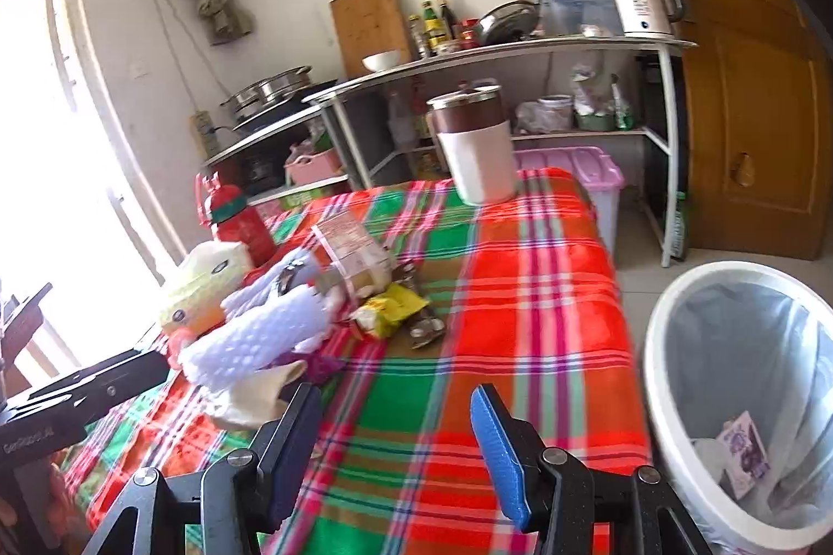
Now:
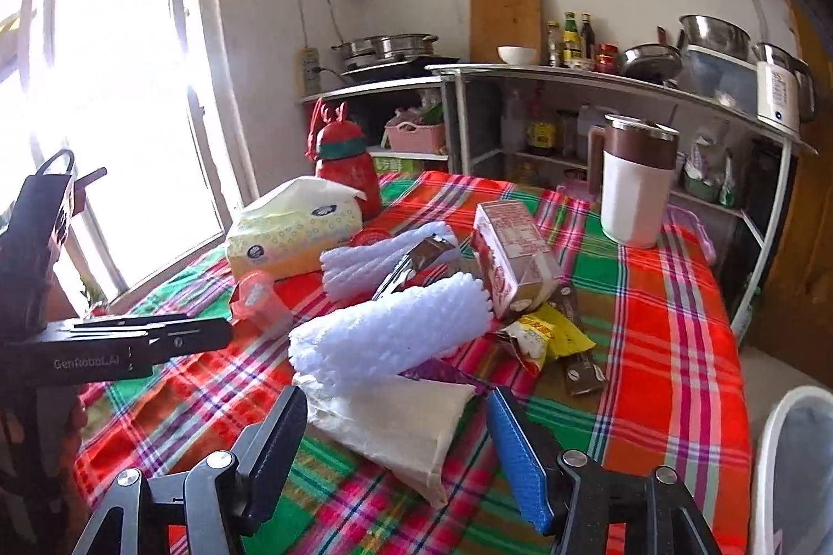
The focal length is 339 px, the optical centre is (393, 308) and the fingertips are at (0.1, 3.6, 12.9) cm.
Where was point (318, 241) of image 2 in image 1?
[220, 293]
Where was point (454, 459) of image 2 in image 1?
[327, 421]
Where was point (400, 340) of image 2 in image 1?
[246, 346]
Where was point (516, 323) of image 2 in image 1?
[361, 307]
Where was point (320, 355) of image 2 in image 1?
[199, 369]
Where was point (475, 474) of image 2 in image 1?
[343, 429]
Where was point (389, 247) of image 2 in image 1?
[265, 281]
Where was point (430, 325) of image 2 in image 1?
[265, 331]
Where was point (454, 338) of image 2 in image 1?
[296, 334]
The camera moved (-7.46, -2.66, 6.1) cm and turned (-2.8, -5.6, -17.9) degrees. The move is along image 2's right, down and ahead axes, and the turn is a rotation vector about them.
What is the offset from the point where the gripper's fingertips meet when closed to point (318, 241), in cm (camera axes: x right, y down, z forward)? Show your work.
Same point in image 1: (220, 293)
Lens distortion: too large to triangulate
Depth by eye: about 30.4 cm
Right of the camera: about -6.9 cm
Down from the camera: about -6.1 cm
From the fingertips = (right, down, depth) - fingertips = (-6.9, -6.1, 30.4) - (0.1, 3.6, 12.9) = (-7.0, -9.7, 17.5) cm
If I closed now, would that point be between the fingertips? no
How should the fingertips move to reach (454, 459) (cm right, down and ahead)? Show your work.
Same point in image 1: (327, 421)
Lens distortion: too large to triangulate
Depth by eye: about 16.0 cm
Right of the camera: about 3.1 cm
Down from the camera: about 7.8 cm
From the fingertips = (right, down, depth) - fingertips = (3.1, 7.8, 16.0) - (0.1, 3.6, 12.9) = (3.0, 4.2, 3.1) cm
If I closed now, would that point be between the fingertips? no
